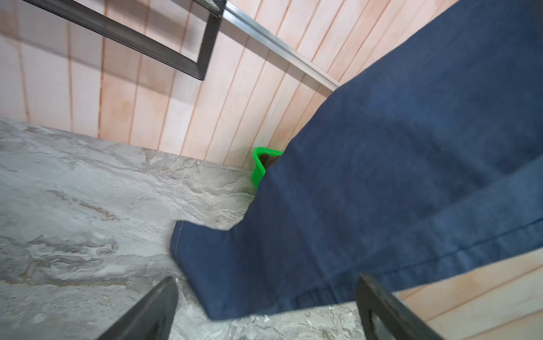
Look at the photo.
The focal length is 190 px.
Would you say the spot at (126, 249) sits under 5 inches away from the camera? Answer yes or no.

no

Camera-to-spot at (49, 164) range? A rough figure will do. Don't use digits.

fifteen inches

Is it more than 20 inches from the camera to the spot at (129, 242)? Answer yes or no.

no

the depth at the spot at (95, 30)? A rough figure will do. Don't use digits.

eleven inches

